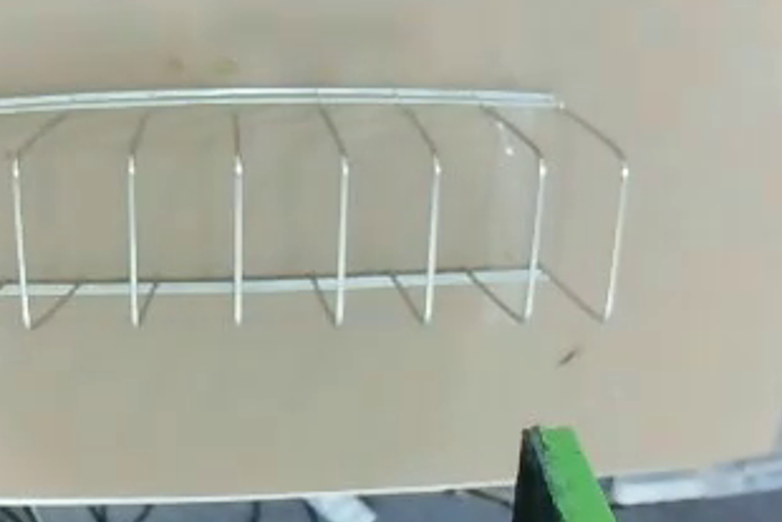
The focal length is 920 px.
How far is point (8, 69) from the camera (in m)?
0.401
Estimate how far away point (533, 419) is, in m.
0.467
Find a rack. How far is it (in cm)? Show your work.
Pixel: (331, 197)
Endpoints: (232, 88), (234, 323)
Size in pixels = sqrt((234 - 232)^2 + (323 - 88)^2) = 235 px
Physical size ≈ 11.0 cm
Distance from the camera = focal length * physical size / size in pixels = 920 * 11.0 / 235 = 43.1 cm
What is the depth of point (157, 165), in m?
0.417
